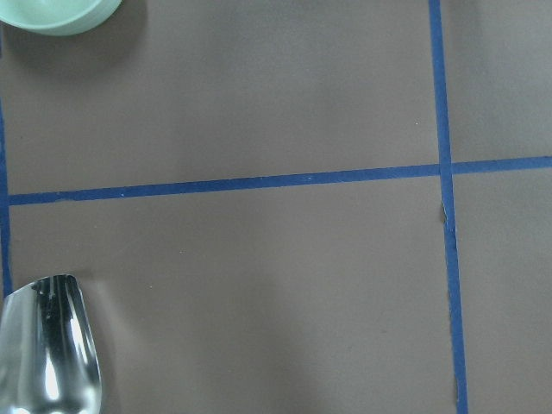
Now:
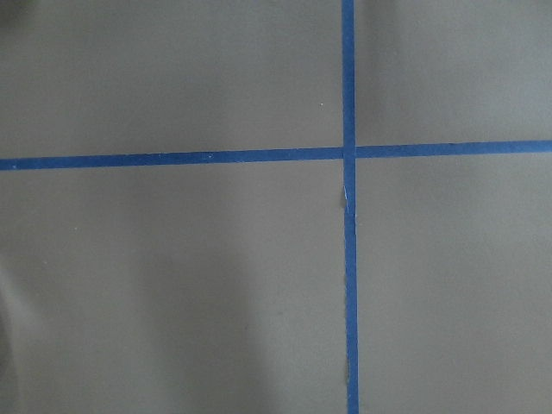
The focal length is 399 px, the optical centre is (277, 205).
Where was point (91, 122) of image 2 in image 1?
[196, 150]
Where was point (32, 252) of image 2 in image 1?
[138, 276]
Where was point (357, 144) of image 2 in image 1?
[453, 160]
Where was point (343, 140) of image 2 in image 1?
[439, 157]
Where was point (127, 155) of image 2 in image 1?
[230, 180]
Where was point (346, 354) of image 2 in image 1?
[453, 372]
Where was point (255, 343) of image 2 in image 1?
[360, 364]
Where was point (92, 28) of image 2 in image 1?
[197, 64]
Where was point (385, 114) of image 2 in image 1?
[479, 130]
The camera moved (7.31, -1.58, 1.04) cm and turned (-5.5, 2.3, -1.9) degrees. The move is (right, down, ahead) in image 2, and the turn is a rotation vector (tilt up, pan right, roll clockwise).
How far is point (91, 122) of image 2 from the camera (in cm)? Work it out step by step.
Match in image 1: (196, 150)
Lens distortion: small
With the camera's turn undone = (196, 150) rotated by (5.5, -2.3, 1.9) degrees = (180, 107)
Disparity in x = 180 - 91 = 89 px
Pixels from centre = 180 - 277 = -97 px
Depth = (focal length · move right - pixels from centre · move ahead) / disparity = (399 · 7.31 - (-97) · 1.04) / 89 = (2916.69 - (-100.88)) / 89 = 3017.57 / 89 = 33.9 cm
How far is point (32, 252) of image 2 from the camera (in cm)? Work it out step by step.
Match in image 1: (138, 276)
Lens distortion: small
With the camera's turn undone = (138, 276) rotated by (5.5, -2.3, 1.9) degrees = (120, 233)
Disparity in x = 120 - 32 = 88 px
Pixels from centre = 120 - 277 = -157 px
Depth = (focal length · move right - pixels from centre · move ahead) / disparity = (399 · 7.31 - (-157) · 1.04) / 88 = (2916.69 - (-163.28)) / 88 = 3079.97 / 88 = 35.0 cm
